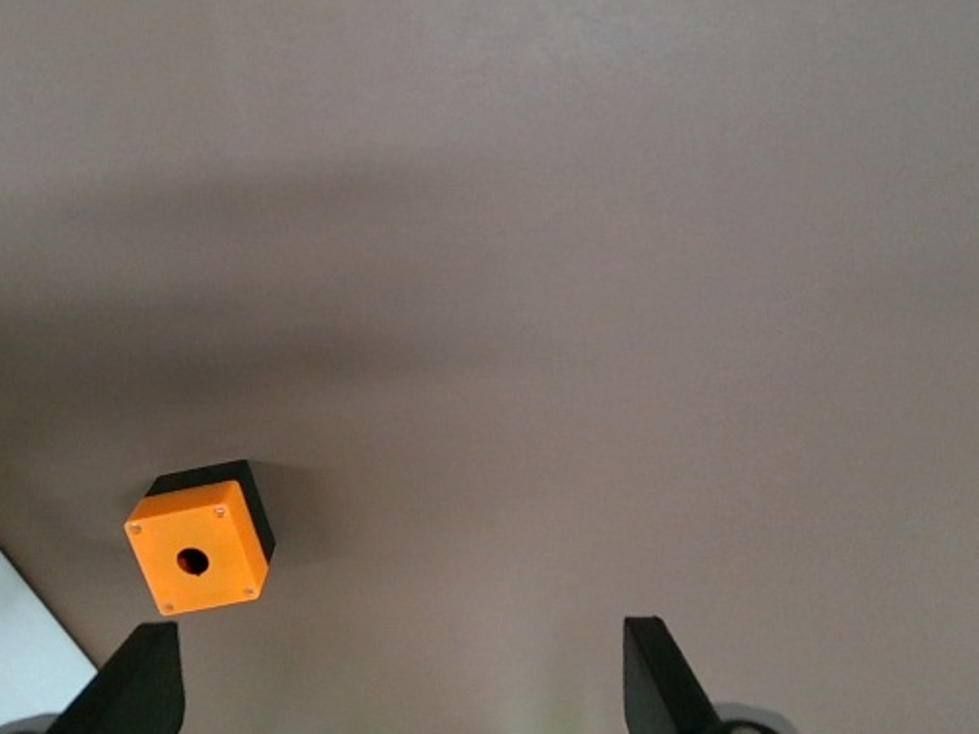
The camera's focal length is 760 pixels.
### The orange box at (x=201, y=542) — how wide is it in reality? Reply in plain English.
That'd be about 9.3 centimeters.

